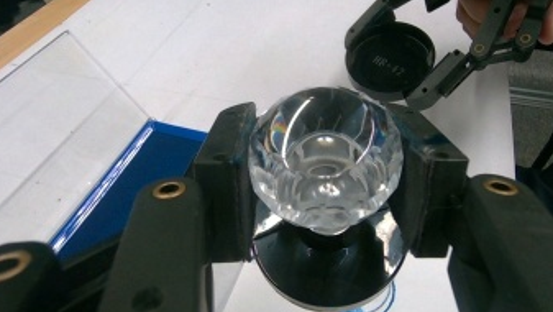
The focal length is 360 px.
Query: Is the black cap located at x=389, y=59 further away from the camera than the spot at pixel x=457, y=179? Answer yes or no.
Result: yes
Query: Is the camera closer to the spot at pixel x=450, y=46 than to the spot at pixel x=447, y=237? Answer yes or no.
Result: no
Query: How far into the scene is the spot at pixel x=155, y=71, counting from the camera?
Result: 0.360 m
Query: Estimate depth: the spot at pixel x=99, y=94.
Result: 0.269 m
